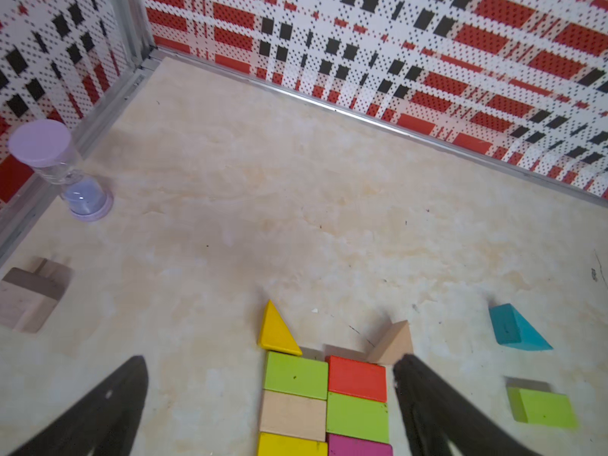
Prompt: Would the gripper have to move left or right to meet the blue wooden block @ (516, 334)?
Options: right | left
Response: right

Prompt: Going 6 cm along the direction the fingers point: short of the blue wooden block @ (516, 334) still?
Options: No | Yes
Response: Yes

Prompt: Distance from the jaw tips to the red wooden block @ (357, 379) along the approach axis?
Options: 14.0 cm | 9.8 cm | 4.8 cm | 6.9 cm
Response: 9.8 cm

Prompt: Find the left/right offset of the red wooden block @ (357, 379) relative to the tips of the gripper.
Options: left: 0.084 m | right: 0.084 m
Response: right: 0.084 m

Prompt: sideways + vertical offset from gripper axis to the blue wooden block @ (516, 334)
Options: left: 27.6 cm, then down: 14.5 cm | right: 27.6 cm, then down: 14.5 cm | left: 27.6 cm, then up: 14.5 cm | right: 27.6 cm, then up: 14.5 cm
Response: right: 27.6 cm, then down: 14.5 cm

